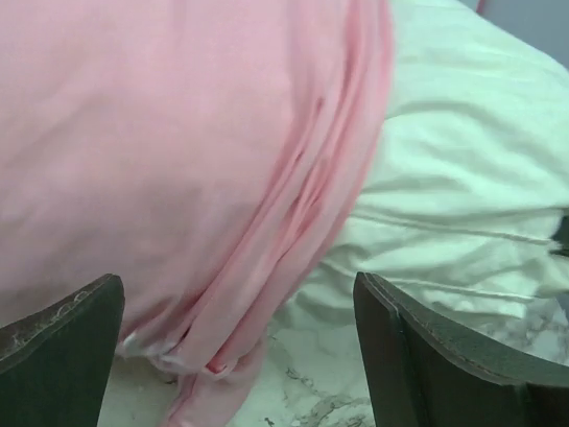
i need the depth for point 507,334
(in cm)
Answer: 58.1
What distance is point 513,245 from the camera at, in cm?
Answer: 23.9
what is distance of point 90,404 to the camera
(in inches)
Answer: 4.5
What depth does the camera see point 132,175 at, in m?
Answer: 0.176
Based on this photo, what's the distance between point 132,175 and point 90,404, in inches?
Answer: 3.6
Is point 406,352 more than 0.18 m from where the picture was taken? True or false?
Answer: false
